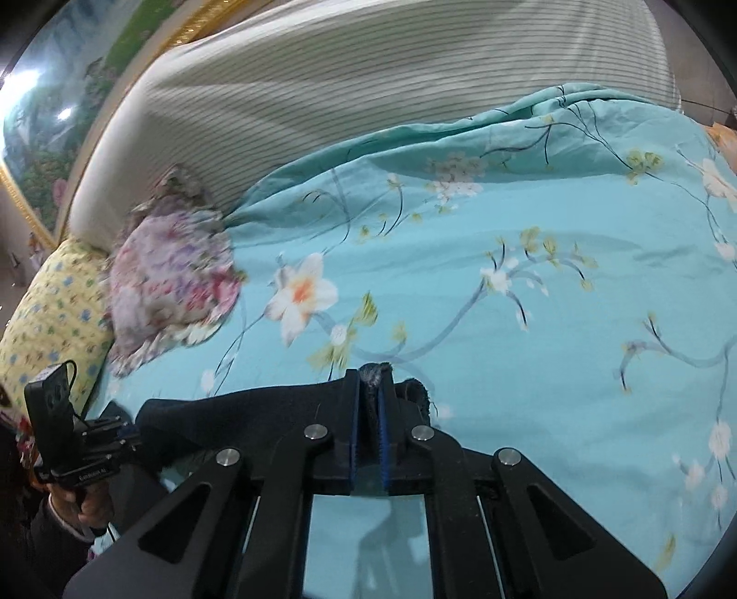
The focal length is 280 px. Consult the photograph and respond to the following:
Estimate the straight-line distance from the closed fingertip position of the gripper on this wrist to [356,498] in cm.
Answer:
10.1

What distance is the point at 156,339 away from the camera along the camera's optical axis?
41.6 centimetres

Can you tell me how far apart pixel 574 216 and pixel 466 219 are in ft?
0.352

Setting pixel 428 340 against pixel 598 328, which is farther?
pixel 428 340

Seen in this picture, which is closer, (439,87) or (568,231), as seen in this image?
(568,231)

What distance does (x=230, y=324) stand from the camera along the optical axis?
0.355 metres

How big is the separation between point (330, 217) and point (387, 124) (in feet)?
0.477

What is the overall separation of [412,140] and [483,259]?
192 millimetres

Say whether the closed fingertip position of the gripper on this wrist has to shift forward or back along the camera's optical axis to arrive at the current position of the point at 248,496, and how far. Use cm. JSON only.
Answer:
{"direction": "back", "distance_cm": 6.7}

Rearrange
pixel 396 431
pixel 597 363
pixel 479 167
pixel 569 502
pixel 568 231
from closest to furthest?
pixel 569 502, pixel 396 431, pixel 597 363, pixel 568 231, pixel 479 167

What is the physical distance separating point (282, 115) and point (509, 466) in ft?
1.364

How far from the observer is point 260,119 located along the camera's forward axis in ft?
1.012

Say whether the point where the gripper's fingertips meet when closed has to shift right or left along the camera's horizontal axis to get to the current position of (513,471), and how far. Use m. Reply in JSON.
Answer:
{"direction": "right", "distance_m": 0.039}

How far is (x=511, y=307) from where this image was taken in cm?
18.3

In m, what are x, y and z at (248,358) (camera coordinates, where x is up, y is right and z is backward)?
(-0.062, -0.136, -0.304)

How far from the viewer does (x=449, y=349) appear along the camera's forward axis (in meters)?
0.192

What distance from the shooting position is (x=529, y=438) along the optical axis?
5.20 inches

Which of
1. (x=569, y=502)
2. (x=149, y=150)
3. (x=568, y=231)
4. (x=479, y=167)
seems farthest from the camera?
(x=149, y=150)

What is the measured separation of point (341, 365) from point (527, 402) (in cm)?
15.1

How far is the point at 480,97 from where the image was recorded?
26.8cm

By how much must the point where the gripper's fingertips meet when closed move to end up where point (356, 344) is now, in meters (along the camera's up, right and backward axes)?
(0.002, -0.010, -0.112)

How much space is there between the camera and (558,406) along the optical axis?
0.435ft

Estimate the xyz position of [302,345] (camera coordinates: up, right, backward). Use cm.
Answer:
(-4.1, -6.4, -27.7)

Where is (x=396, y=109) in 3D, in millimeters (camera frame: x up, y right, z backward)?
(247, 39, -297)

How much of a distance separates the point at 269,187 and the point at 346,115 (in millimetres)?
151

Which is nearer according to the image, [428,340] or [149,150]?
[428,340]

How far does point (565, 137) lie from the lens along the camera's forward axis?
0.207 metres
